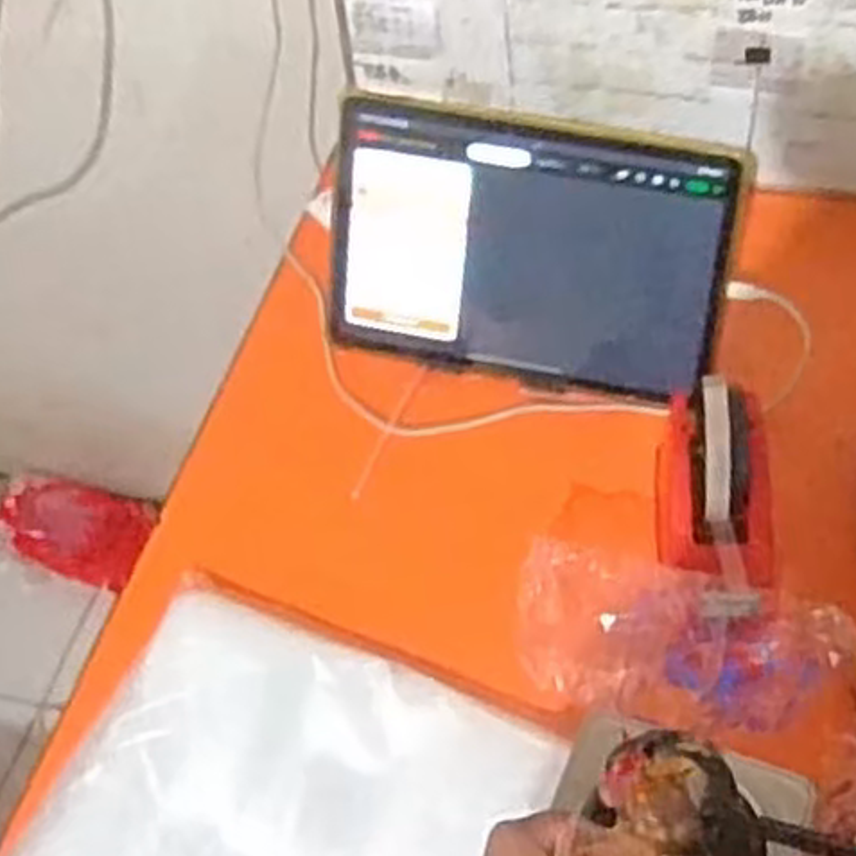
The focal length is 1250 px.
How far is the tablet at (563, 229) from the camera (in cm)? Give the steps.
Opposite edges: (329, 224), (728, 288)
Real span ≈ 25.5 cm
Span in pixels = √((728 - 329)² + (288 - 224)²) = 404 px
Distance = focal length × real span / span in pixels = 1250 × 25.5 / 404 = 78.9 cm
